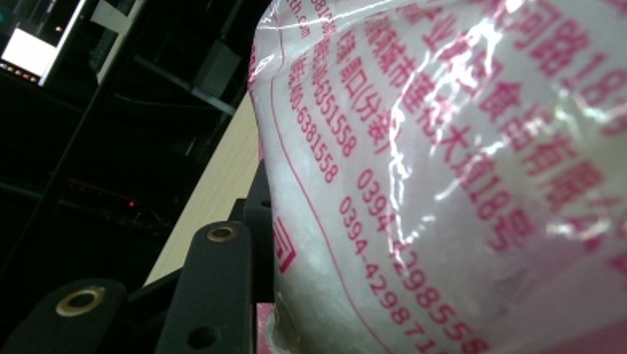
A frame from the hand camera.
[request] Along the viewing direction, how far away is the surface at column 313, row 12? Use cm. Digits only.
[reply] 8.9
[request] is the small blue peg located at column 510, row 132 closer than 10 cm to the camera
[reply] Not in this picture
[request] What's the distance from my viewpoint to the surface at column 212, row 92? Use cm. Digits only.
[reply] 162.5
